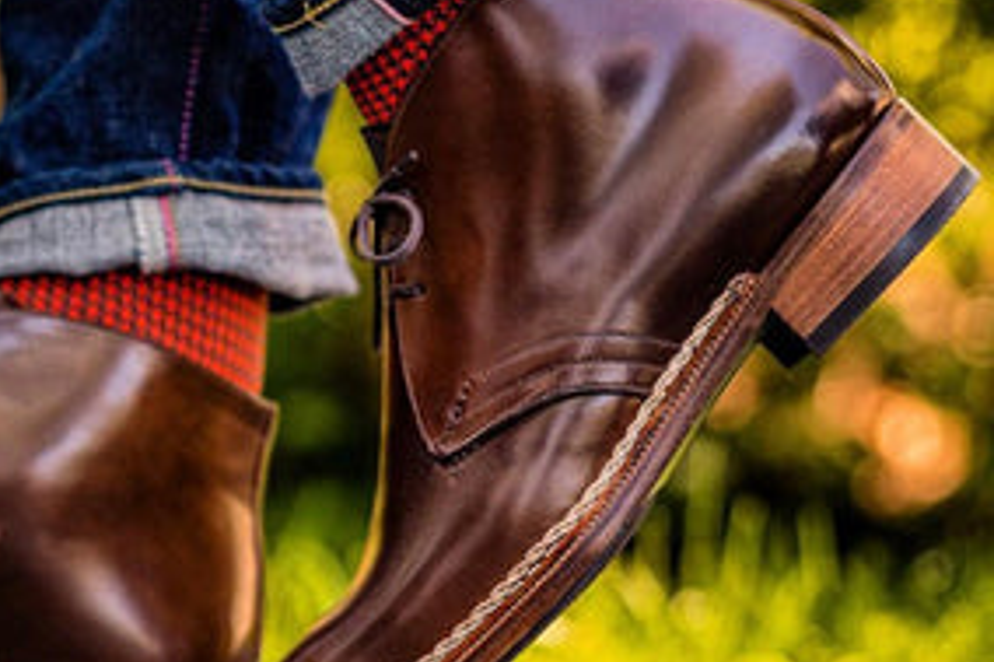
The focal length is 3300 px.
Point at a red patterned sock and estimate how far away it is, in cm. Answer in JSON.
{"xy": [162, 313], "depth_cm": 108.1}
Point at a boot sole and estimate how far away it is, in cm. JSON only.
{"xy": [649, 446], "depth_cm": 97.3}
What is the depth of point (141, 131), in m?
1.072
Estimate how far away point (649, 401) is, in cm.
97.8
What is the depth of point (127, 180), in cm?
107.0
